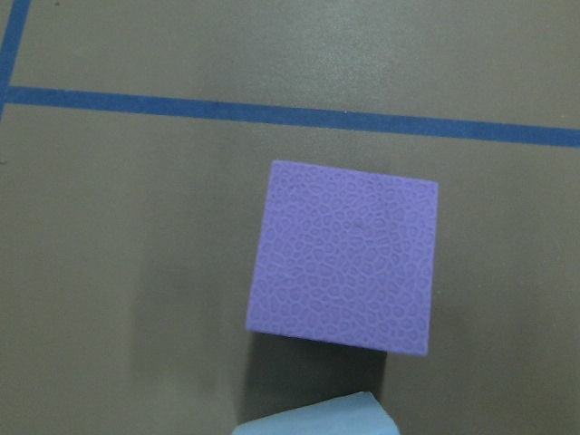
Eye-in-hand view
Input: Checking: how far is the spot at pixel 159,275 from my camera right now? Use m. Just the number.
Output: 0.199
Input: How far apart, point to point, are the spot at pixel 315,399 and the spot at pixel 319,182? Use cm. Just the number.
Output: 10.2
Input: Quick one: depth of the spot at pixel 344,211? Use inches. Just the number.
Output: 5.7
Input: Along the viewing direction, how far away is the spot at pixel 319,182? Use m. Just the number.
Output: 0.149
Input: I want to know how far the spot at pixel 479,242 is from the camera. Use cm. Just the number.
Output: 20.3
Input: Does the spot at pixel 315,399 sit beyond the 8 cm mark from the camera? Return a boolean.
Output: True
